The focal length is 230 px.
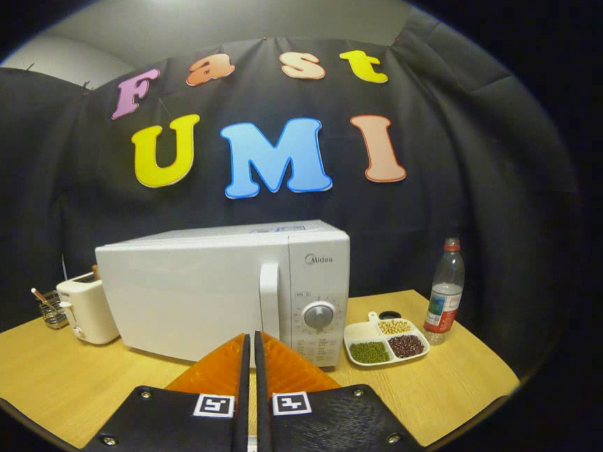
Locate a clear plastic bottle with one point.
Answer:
(445, 291)

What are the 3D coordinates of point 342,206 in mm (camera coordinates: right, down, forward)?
(134, -73, 728)

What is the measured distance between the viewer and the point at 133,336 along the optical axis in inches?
10.80

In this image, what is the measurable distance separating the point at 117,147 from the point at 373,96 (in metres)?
1.073

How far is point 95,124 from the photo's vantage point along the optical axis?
64.8 centimetres

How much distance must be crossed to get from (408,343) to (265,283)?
0.282 m

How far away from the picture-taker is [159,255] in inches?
10.01

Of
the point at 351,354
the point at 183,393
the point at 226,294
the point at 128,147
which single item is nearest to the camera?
the point at 183,393

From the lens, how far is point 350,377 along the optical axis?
26.1cm

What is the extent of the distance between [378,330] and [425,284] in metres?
0.501

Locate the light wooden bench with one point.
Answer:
(65, 382)

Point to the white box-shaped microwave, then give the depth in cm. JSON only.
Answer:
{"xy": [218, 291], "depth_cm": 26.1}

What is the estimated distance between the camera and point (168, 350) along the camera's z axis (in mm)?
278

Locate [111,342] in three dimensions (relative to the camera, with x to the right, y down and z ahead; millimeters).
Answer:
(-392, 285, 298)

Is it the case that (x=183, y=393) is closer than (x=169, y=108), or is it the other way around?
(x=183, y=393)

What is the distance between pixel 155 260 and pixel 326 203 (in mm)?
560

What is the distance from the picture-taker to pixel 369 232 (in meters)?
0.731

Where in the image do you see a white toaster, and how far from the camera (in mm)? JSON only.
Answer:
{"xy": [86, 308], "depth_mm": 267}

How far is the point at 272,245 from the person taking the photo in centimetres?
25.7

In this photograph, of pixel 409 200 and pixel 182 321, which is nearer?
pixel 182 321

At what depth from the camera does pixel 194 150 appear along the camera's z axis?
0.696 meters
